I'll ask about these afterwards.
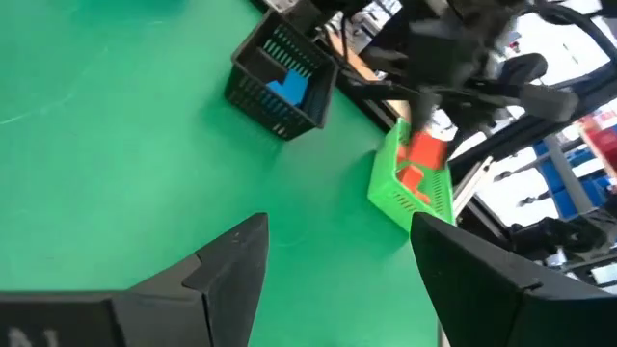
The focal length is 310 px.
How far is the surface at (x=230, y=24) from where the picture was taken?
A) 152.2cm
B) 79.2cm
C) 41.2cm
C
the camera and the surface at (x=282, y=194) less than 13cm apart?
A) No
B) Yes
A
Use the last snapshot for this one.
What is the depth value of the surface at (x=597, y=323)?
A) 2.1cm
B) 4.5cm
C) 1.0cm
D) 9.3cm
B
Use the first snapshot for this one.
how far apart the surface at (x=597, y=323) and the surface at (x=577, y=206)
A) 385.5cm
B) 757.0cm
A
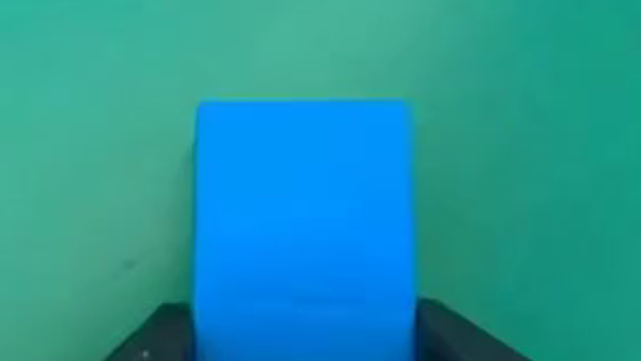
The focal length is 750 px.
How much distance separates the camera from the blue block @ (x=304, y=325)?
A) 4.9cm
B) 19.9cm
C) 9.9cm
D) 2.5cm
C
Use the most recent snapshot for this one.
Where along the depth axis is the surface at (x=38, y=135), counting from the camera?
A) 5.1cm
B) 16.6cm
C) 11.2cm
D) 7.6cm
C
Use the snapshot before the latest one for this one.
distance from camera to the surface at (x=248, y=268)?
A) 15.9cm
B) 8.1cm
B
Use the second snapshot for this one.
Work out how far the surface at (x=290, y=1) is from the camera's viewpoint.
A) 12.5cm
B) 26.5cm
A
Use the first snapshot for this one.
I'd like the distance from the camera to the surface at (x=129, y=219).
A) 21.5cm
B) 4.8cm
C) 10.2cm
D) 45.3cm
A
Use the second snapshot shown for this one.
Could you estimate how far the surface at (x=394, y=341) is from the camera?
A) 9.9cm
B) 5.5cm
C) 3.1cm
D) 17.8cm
A
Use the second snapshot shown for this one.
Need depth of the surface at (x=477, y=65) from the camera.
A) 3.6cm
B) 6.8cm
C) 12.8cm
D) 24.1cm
C
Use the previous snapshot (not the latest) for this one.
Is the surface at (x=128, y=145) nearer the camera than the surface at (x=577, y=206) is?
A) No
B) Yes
B
